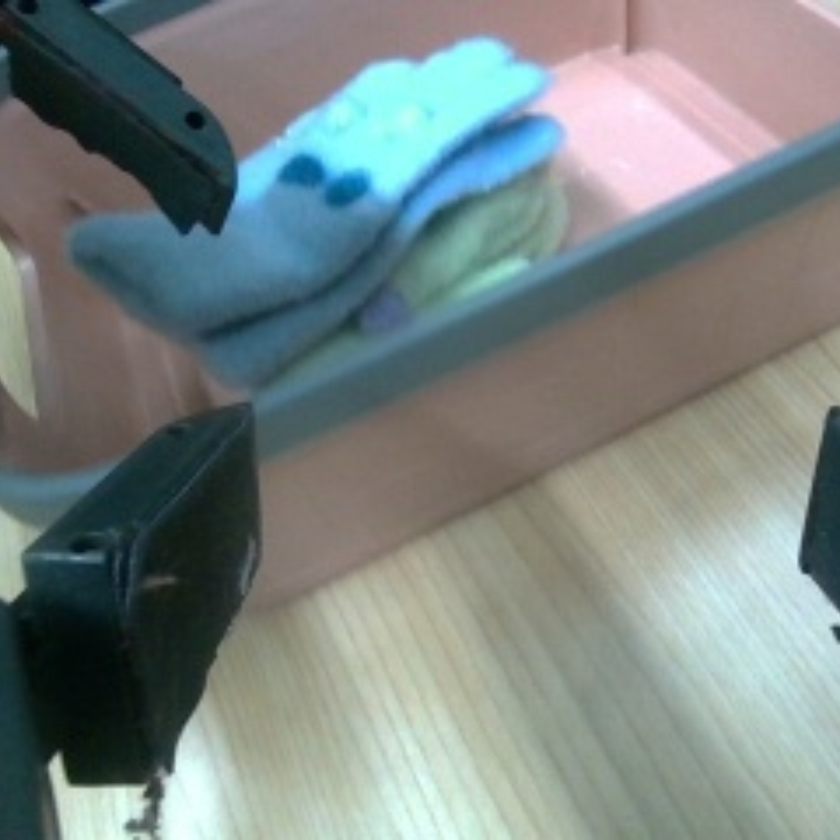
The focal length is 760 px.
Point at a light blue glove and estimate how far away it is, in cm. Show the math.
Position in the image: (327, 183)
Endpoints: (120, 299), (545, 71)
Apparent span = sqrt((545 - 120)**2 + (299 - 71)**2) = 482 px
True span ~ 12.7 cm
Depth = focal length * true span / apparent span = 760 * 12.7 / 482 = 20.0 cm
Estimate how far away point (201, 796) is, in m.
0.191
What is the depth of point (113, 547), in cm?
6.3
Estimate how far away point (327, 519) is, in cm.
18.5
